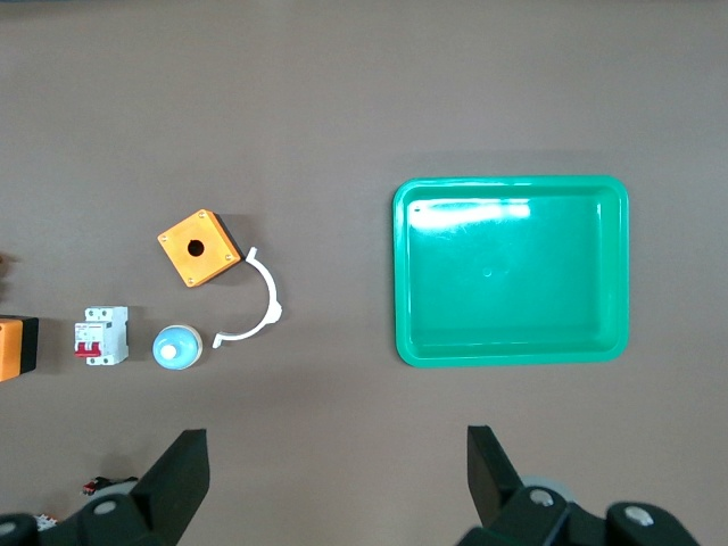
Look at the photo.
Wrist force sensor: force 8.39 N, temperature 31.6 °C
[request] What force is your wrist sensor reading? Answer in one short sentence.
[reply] The wrist sensor reads a force of 8.39 N.
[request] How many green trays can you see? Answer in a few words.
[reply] Just one
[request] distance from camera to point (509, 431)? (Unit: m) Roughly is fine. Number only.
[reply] 0.65
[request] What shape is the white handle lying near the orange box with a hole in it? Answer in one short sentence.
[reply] It is curved like an arc.
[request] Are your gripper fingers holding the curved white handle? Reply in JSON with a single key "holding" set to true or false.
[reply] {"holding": false}
